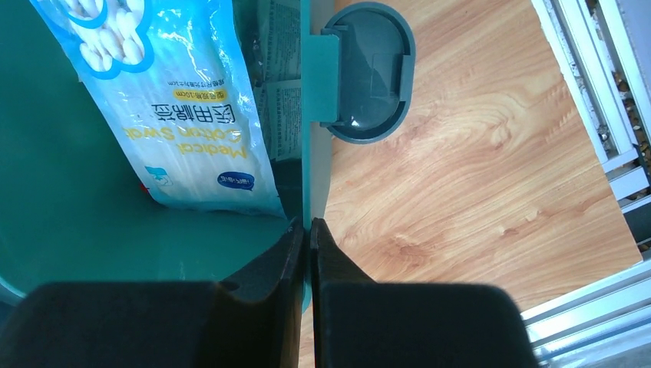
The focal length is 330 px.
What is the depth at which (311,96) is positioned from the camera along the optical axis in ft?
0.358

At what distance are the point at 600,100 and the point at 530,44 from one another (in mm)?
86

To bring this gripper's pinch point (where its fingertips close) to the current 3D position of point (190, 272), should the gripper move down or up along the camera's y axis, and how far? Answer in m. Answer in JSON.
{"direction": "down", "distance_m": 0.032}

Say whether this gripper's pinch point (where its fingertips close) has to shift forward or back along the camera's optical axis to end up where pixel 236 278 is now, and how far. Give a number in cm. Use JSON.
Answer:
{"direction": "back", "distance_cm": 6.9}

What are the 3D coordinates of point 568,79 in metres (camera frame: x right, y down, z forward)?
(0.168, -0.070, 0.224)

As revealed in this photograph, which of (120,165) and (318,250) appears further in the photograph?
(120,165)

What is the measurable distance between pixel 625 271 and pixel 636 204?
5.8 centimetres

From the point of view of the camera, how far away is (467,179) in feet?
0.834

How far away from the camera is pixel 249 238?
0.203 meters

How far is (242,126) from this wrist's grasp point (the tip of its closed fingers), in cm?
6.2

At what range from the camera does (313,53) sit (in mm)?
104

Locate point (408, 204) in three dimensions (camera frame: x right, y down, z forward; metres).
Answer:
(0.069, 0.018, 0.265)

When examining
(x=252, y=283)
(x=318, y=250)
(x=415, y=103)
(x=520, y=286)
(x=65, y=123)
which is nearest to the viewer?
(x=252, y=283)

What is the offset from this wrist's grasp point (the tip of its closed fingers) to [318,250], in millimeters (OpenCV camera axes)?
(5, 1, -48)

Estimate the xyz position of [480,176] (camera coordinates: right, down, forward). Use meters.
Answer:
(0.122, -0.004, 0.253)

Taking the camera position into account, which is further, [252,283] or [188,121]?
[188,121]

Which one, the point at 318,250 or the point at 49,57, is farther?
the point at 49,57

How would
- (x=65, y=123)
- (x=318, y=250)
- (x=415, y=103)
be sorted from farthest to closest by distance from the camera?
1. (x=415, y=103)
2. (x=65, y=123)
3. (x=318, y=250)

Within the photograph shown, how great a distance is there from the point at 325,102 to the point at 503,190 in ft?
0.672

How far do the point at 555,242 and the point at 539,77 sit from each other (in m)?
0.138

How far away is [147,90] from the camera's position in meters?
0.160

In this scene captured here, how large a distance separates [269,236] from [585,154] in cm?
23.6

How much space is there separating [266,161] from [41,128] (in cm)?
12.0

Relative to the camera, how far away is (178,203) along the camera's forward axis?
215mm

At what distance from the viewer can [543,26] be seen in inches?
8.35

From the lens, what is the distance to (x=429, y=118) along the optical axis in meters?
0.238

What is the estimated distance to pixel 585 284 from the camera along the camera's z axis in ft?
0.933
